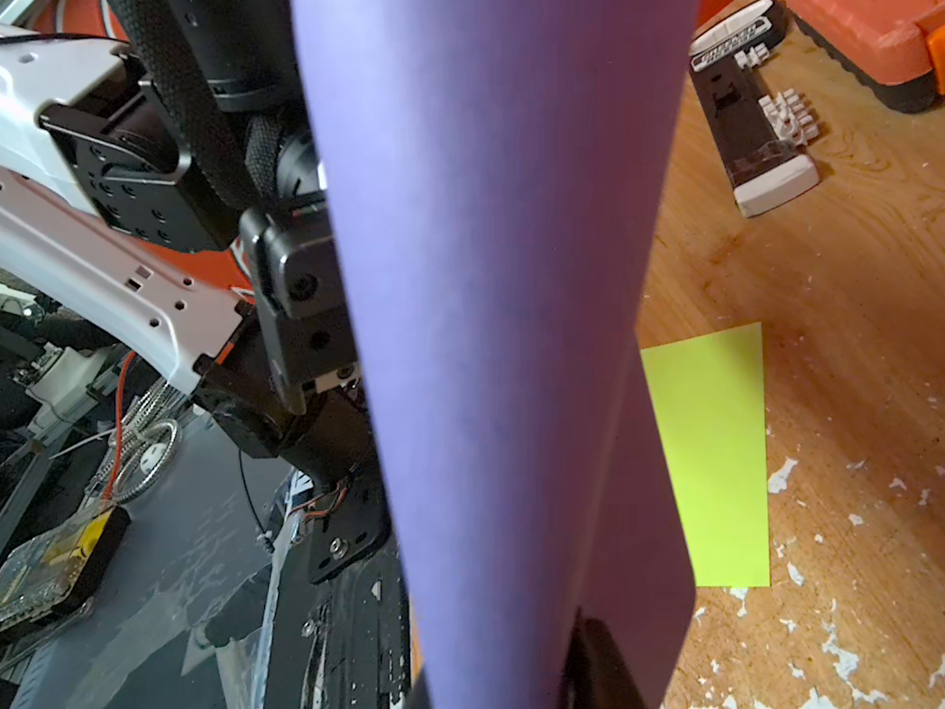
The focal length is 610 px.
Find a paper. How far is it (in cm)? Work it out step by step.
Location: (702, 374)
Edges: (701, 336), (715, 586)
Size in pixels = sqrt((715 - 701)^2 + (586 - 336)^2) = 250 px
Physical size ≈ 14.1 cm
Distance = focal length * physical size / size in pixels = 610 * 14.1 / 250 = 34.4 cm
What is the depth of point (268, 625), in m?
0.448
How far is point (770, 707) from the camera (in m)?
0.237
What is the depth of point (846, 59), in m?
0.437
